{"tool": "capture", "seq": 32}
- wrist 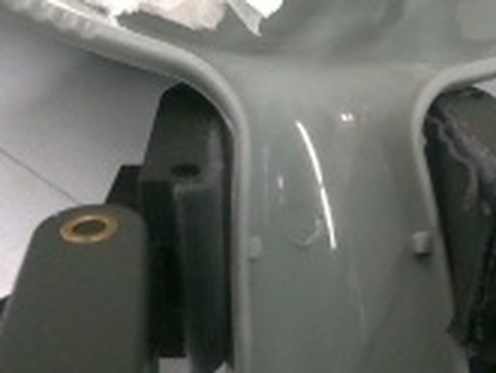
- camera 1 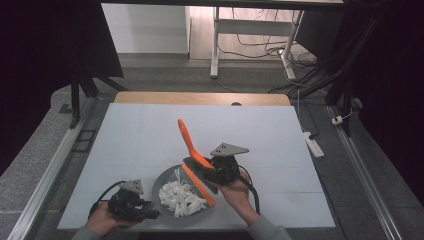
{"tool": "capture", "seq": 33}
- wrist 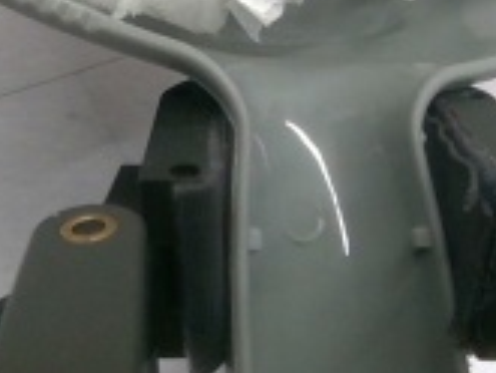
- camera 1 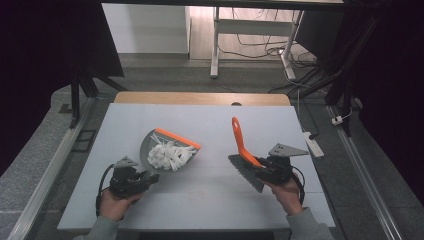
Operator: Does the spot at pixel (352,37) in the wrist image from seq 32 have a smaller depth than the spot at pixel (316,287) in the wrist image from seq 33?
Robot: Nope
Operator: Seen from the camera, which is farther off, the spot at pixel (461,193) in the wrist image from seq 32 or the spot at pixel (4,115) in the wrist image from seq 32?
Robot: The spot at pixel (4,115) in the wrist image from seq 32
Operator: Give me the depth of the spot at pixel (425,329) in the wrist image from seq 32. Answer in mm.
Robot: 85 millimeters
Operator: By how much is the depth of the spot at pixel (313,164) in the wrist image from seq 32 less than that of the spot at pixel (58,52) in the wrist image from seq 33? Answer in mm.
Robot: 76 millimeters
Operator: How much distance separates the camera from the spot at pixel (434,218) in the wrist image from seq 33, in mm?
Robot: 86 millimeters
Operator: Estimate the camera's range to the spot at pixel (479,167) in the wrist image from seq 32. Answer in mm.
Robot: 83 millimeters
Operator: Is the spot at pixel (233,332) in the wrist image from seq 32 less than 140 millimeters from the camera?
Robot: Yep
